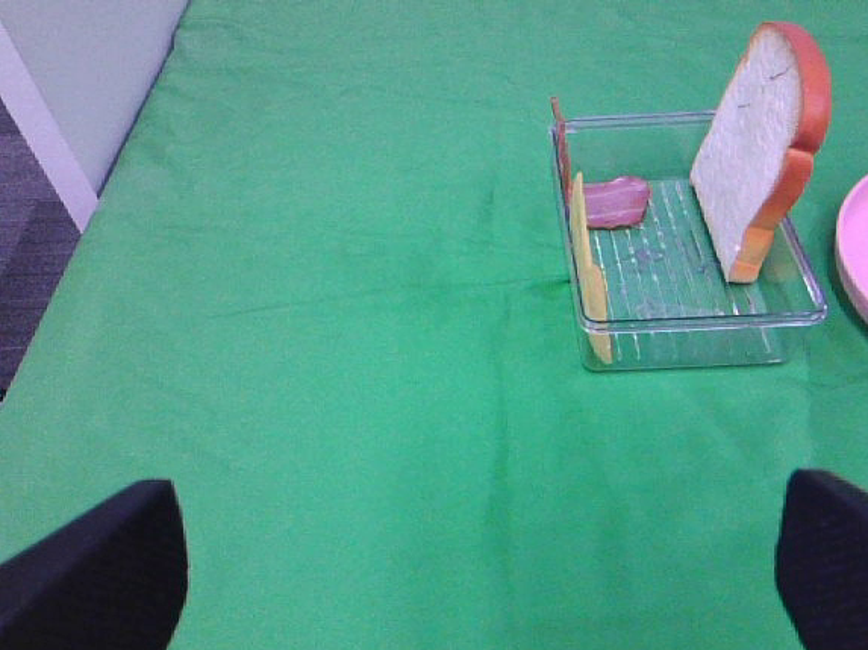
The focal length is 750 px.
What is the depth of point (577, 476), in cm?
39.6
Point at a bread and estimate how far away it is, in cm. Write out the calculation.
Pixel: (753, 159)
Endpoints: (716, 250), (809, 35)
Size in pixels = sqrt((809 - 716)^2 + (250 - 35)^2) = 234 px
Actual size: about 13.5 cm
Depth = focal length * actual size / size in pixels = 750 * 13.5 / 234 = 43.3 cm
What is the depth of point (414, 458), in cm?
40.6
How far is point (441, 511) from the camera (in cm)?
38.5
